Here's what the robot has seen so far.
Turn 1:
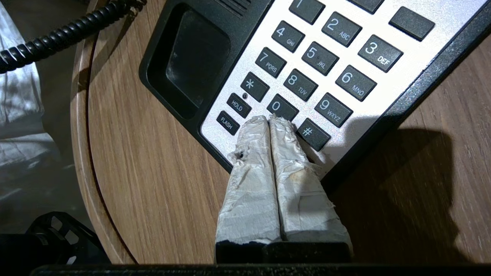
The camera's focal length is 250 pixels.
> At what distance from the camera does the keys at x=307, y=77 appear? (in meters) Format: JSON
{"estimate_m": 0.126}
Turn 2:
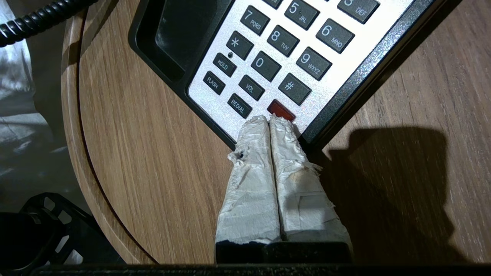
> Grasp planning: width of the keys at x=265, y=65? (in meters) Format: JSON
{"estimate_m": 0.010}
